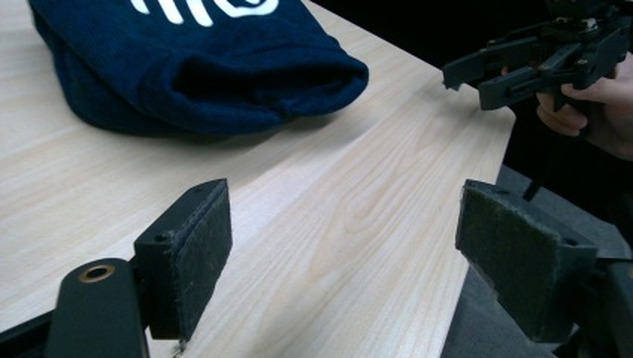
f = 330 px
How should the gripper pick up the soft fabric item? Pinch a fold and lift gently.
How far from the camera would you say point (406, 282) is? ~17.4 cm.
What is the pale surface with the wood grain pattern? A table top.
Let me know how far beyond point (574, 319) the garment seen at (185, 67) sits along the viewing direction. ~9.7 cm.
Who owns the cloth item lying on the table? The photo doesn't show who owns it.
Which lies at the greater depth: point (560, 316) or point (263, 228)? Point (263, 228).
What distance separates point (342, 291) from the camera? ~16.0 cm.
